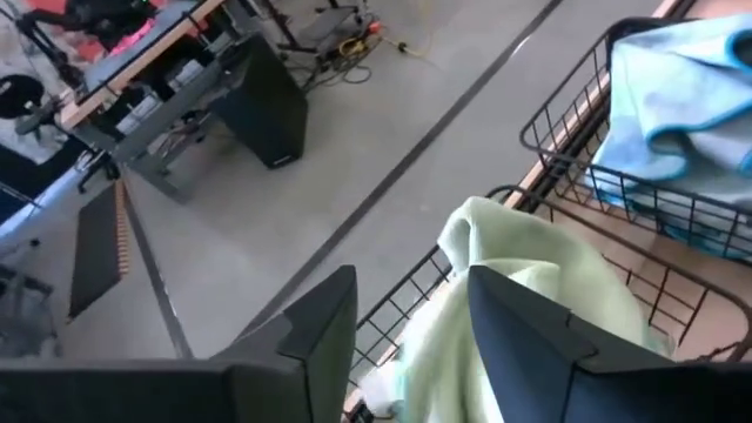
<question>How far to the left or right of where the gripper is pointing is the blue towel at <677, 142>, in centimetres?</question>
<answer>right 25.5</answer>
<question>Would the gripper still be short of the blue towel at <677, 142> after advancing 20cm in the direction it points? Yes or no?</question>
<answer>yes</answer>
